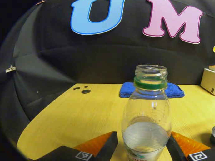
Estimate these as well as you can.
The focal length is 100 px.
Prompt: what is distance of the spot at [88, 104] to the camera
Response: 41.7cm

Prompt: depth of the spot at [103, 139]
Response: 11.6cm

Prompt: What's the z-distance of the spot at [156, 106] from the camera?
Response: 7.5cm

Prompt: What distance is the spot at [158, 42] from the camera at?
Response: 45.0cm

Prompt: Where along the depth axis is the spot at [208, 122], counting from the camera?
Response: 18.3cm

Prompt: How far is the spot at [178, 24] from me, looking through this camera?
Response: 36.6cm

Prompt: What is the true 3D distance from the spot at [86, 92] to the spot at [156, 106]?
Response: 48.8cm

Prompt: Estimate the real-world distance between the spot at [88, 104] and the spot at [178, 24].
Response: 63.5cm

